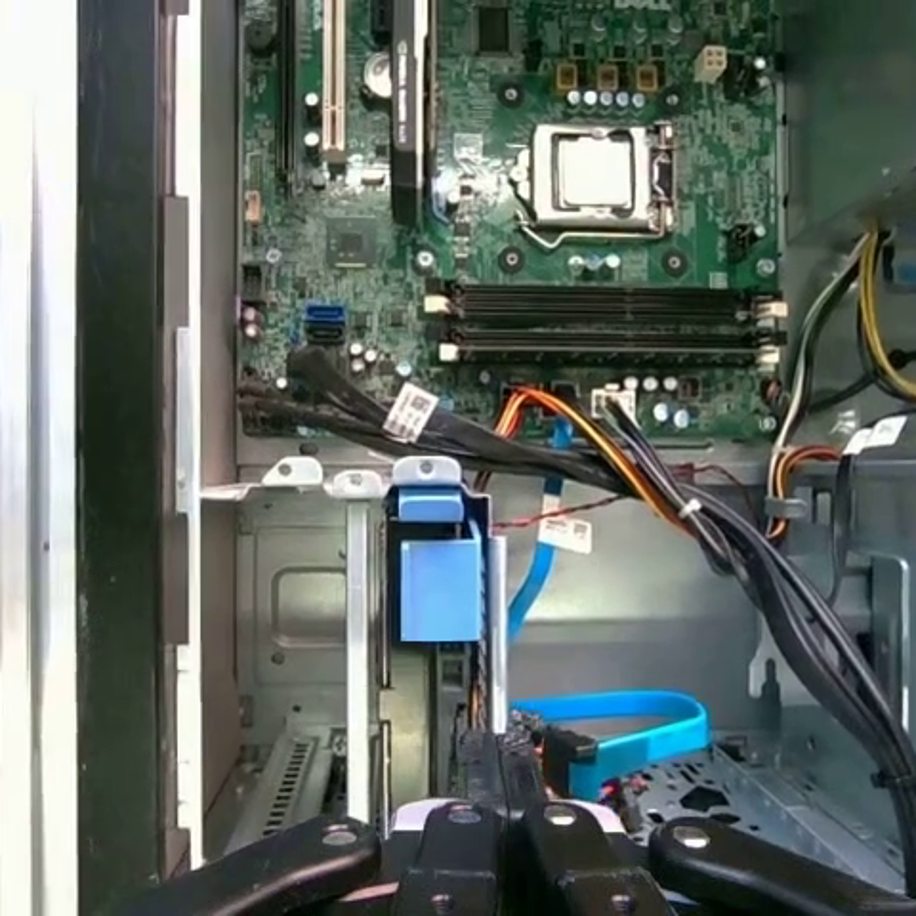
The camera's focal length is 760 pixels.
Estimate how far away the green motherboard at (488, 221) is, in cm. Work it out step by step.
True span ≈ 24.1 cm
Edge pixels: (245, 221), (777, 221)
Span in the image = 777 - 245 = 532 px
Distance from the camera = focal length × true span / span in the image = 760 × 24.1 / 532 = 34.4 cm
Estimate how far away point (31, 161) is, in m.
0.34
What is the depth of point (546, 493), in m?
0.30
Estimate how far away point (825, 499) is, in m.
0.31
